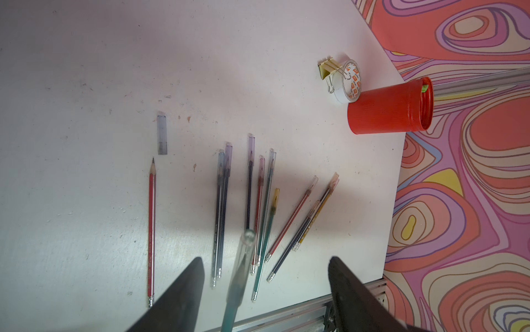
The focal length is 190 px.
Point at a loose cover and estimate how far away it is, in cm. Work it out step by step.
Pixel: (162, 133)
Edges: (161, 114), (162, 154)
Size in pixels = √((162 − 161)² + (154 − 114)²) = 40 px
Physical size ≈ 4.9 cm
Distance from the camera = focal length × physical size / size in pixels = 190 × 4.9 / 40 = 23.3 cm
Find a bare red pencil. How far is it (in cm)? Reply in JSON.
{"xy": [151, 229], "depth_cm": 23.9}
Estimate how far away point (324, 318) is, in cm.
49.4
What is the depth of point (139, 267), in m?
0.237
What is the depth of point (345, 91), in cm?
43.8
